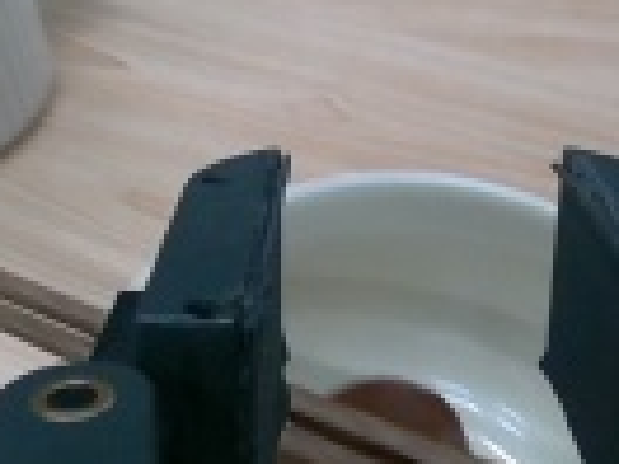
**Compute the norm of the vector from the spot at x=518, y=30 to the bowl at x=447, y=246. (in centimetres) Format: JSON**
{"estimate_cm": 15.8}

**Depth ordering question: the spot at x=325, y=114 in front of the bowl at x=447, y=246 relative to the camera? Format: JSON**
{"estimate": false}

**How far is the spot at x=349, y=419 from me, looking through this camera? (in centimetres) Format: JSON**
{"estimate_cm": 19.8}

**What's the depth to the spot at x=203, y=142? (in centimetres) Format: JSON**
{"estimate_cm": 33.2}

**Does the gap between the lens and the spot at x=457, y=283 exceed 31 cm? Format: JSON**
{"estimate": false}

